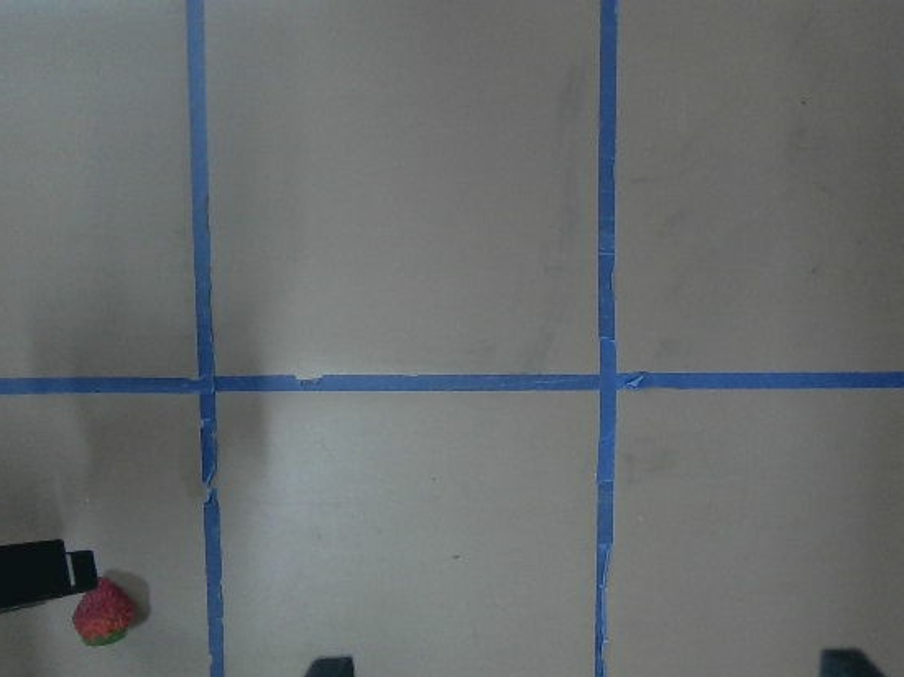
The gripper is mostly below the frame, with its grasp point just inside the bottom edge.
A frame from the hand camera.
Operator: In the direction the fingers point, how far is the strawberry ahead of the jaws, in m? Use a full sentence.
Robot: In the gripper's forward direction, the gap from the tips to the strawberry measures 0.279 m.
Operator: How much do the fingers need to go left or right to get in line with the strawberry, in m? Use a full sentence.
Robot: Laterally, the strawberry lies away from the gripper tips by 0.265 m left.
